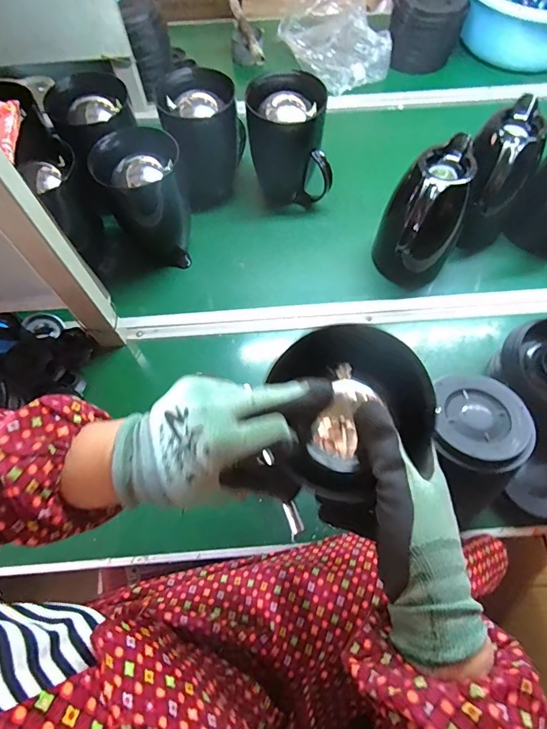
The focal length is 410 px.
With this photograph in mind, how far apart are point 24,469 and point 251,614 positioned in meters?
0.268

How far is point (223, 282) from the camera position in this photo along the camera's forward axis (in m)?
0.746

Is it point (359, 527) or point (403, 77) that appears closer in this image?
point (359, 527)

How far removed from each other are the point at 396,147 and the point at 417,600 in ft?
2.937

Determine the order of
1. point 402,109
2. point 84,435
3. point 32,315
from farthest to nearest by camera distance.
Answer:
point 402,109, point 32,315, point 84,435

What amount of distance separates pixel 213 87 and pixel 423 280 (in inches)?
19.10

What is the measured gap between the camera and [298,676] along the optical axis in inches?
14.78

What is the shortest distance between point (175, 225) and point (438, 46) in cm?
77.9

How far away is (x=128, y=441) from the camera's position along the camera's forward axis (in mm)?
290

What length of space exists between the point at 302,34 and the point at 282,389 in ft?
3.573

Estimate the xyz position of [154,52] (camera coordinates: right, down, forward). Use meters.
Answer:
(-0.256, -0.672, 0.877)

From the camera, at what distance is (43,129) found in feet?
2.235

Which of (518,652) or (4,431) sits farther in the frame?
(4,431)

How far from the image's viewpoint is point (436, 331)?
0.671m

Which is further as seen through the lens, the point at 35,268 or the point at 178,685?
the point at 35,268

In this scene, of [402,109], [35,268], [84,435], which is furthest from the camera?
[402,109]

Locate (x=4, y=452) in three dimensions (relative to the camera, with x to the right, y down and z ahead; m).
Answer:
(-0.178, 0.058, 0.270)

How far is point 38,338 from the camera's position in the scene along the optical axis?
2.151 feet

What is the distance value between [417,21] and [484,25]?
152 mm

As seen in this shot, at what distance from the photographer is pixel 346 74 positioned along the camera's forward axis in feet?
2.994

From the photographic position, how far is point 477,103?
3.092 feet

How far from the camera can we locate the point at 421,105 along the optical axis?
36.78 inches

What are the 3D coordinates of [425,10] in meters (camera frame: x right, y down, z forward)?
(0.332, -0.774, 0.892)
